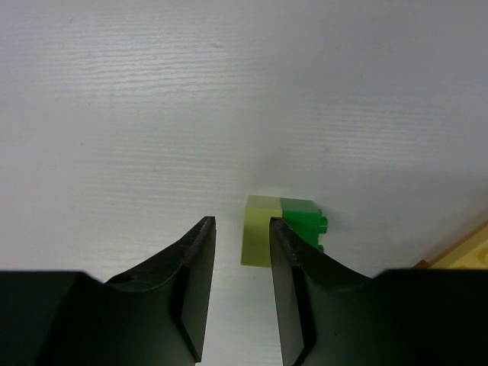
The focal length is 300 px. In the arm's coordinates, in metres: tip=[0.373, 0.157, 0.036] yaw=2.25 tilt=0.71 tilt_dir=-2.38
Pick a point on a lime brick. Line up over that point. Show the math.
Lime brick: at (258, 229)
Going straight down, the gripper lands at: (241, 223)
Error right in the picture ≈ 0.008 m
Error up in the picture ≈ -0.003 m
Picture right, in the arm's axes = (cos(yaw), sin(yaw)) = (cos(2.25), sin(2.25)) = (-0.628, 0.778)
Picture up, in the arm's axes = (-sin(yaw), cos(yaw)) = (-0.778, -0.628)
Move = error right × picture right + error up × picture up = 0.008 × (-0.628, 0.778) + (-0.003) × (-0.778, -0.628) = (-0.003, 0.008) m
Goal = tip + move = (0.373, 0.157) + (-0.003, 0.008) = (0.370, 0.165) m
Distance to move = √((-0.003)² + 0.008²) = 0.009 m
Lined up already (within 0.02 m)? 0.009 < 0.02, so yes
